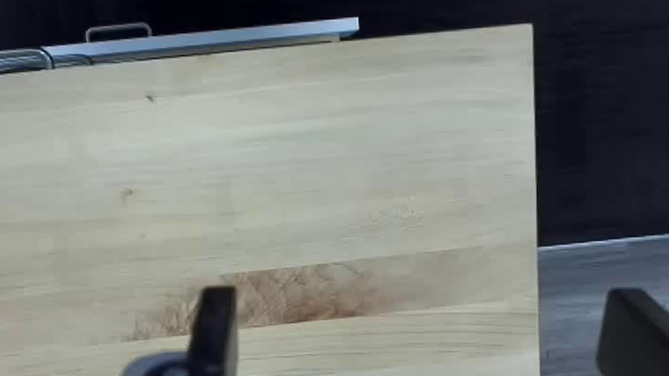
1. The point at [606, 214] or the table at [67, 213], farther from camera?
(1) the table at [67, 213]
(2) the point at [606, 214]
(2)
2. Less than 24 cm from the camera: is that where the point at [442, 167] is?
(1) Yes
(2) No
(2)
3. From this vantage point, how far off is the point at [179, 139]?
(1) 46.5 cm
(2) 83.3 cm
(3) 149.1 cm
(1)
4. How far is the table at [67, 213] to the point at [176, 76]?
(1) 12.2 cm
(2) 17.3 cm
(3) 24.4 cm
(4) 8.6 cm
(1)
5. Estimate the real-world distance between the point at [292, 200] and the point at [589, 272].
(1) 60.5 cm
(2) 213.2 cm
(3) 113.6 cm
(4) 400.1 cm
(3)
